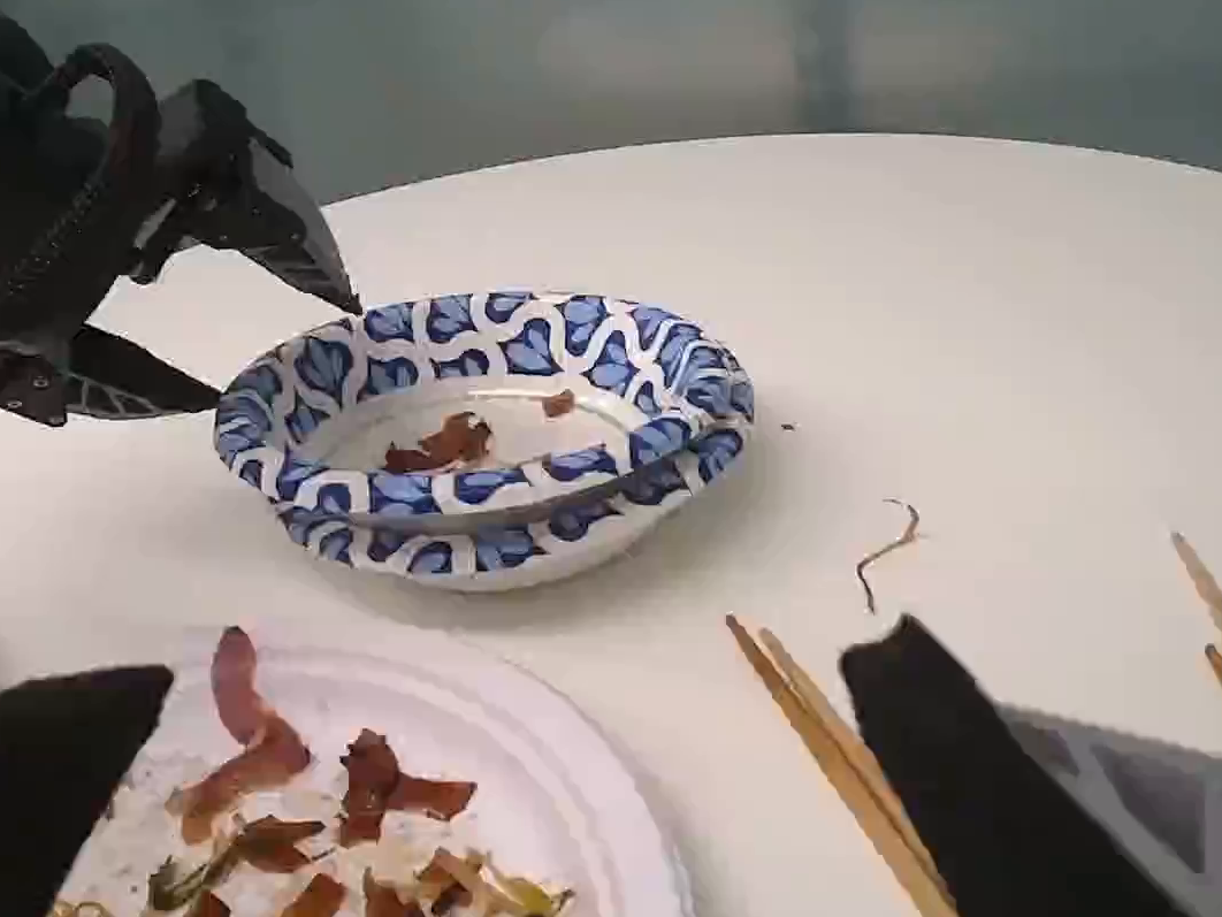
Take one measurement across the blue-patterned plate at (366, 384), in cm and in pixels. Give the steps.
True size ≈ 19.1 cm
Edge pixels: (216, 441), (745, 375)
Apparent size = √((745 - 216)² + (441 - 375)²) = 533 px
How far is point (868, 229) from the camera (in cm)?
61.4
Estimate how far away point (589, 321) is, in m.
0.456
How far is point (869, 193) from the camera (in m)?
0.665
